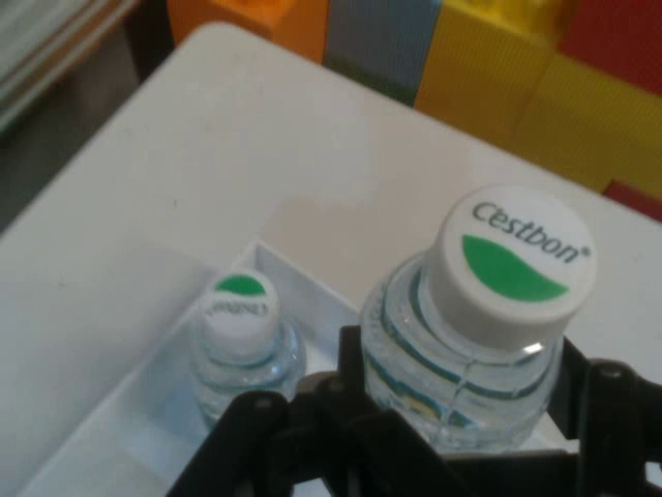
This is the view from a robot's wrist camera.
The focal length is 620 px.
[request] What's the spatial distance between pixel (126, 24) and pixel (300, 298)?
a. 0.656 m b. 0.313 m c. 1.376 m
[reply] a. 0.656 m
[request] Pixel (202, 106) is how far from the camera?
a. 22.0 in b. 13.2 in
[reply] a. 22.0 in
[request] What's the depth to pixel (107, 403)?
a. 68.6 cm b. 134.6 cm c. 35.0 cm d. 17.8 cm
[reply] c. 35.0 cm
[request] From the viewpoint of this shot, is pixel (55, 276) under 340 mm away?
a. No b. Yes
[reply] a. No
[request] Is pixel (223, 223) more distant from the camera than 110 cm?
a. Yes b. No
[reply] b. No
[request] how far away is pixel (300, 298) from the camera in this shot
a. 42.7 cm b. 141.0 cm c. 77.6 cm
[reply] a. 42.7 cm
